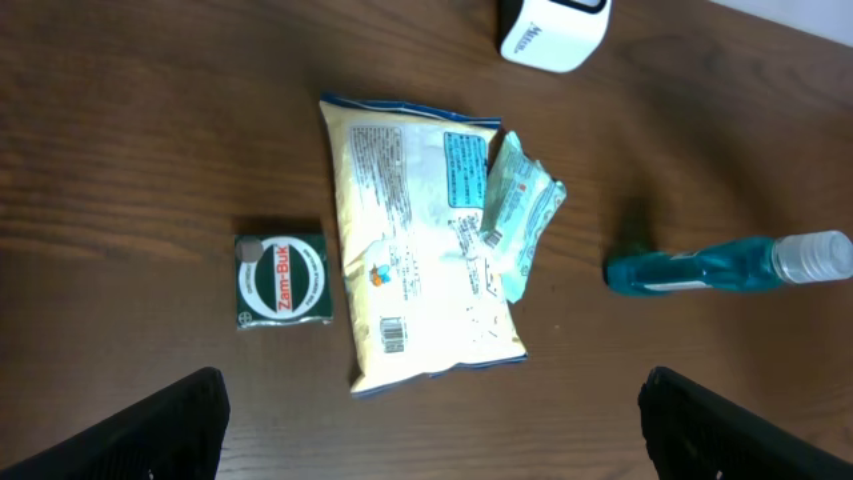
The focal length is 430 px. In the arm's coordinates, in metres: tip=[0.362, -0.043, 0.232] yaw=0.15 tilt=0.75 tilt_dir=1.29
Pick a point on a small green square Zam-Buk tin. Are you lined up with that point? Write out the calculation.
Small green square Zam-Buk tin: pixel (280, 260)
Where the gripper would land, going straight down: (308, 349)
Gap right in the image ≈ -0.025 m
Gap up in the image ≈ 0.059 m
Image right, in the arm's axes = (cos(yaw), sin(yaw)) = (cos(0.15), sin(0.15)) = (0.989, 0.149)
Image up, in the arm's axes = (-sin(yaw), cos(yaw)) = (-0.149, 0.989)
Move = gap right × image right + gap up × image up = -0.025 × (0.989, 0.149) + 0.059 × (-0.149, 0.989) = (-0.034, 0.055) m
Goal = tip + move = (0.362, -0.043) + (-0.034, 0.055) = (0.328, 0.012) m
Length of the move = √((-0.034)² + 0.055²) = 0.065 m
Lined up (within 0.02 m)? 0.065 ≥ 0.02, so no
